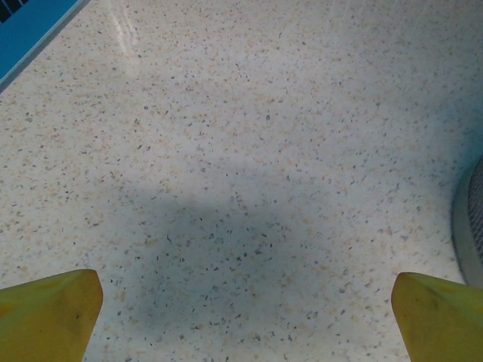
Required end-effector translation to the blue edge strip @ [30, 26] in centimeters? Count right and up and forward as positive.
=> (-22.2, +7.9, +26.6)
